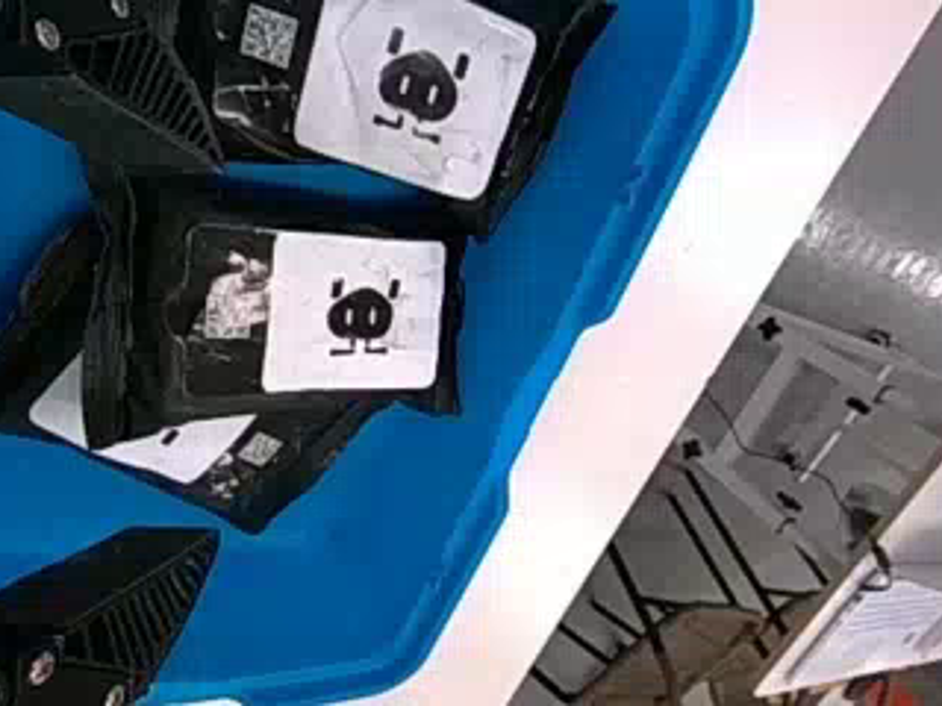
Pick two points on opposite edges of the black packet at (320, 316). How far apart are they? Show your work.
Real span ≈ 12.7 cm
Edge pixels: (96, 308), (461, 321)
Apparent span = √((461 − 96)² + (321 − 308)²) = 365 px
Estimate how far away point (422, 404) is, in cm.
25.7
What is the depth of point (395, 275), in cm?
22.5
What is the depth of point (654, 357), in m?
0.375
